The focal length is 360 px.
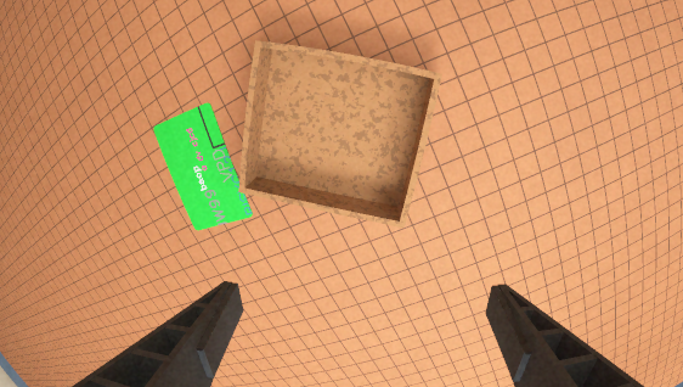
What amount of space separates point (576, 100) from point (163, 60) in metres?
0.281

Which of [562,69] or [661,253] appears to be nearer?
[562,69]

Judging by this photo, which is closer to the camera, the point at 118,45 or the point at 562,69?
the point at 562,69

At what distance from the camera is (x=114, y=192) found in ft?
0.860

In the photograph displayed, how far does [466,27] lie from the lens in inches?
7.34

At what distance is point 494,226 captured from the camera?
9.03 inches

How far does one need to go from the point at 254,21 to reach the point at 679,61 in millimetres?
305

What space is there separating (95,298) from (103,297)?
18 mm

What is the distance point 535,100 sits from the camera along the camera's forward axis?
0.641ft

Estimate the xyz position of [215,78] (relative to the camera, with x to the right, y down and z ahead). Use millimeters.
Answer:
(-84, -75, 217)

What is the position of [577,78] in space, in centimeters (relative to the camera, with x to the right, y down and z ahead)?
(15.1, -7.3, 18.5)

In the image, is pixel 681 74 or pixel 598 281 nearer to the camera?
pixel 681 74

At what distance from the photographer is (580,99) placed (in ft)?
0.622

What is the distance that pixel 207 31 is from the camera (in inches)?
8.12

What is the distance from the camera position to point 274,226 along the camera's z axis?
251 mm

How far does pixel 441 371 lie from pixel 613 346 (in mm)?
180

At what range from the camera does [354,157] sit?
222 mm

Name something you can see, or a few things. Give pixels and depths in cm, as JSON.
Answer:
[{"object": "card", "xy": [202, 168], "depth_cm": 24.1}, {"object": "tray", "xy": [336, 132], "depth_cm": 21.7}]
